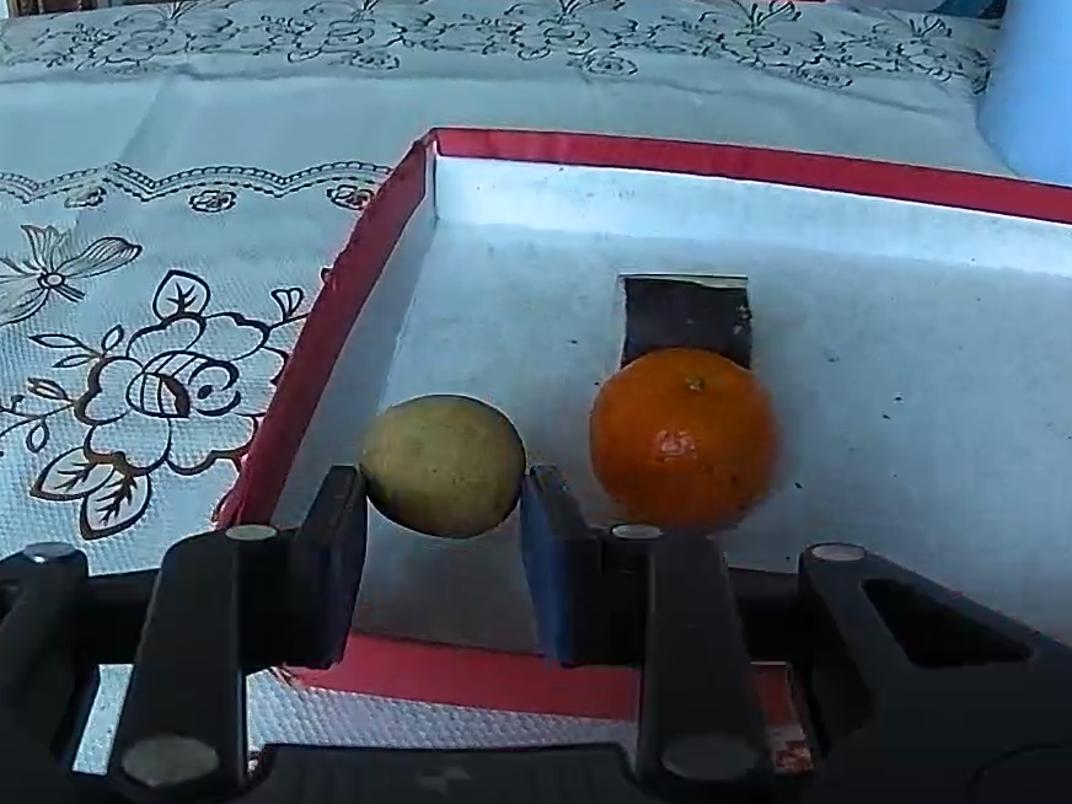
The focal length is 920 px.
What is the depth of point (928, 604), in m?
0.081
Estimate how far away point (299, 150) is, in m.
0.371
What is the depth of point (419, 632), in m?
0.177
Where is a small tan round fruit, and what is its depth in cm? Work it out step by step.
Location: (440, 457)
Edge pixels: (425, 534), (458, 396)
Size in pixels = sqrt((458 - 425)^2 + (534 - 396)^2) = 142 px
Real size: about 2.4 cm
Depth = focal length * real size / size in pixels = 920 * 2.4 / 142 = 15.5 cm
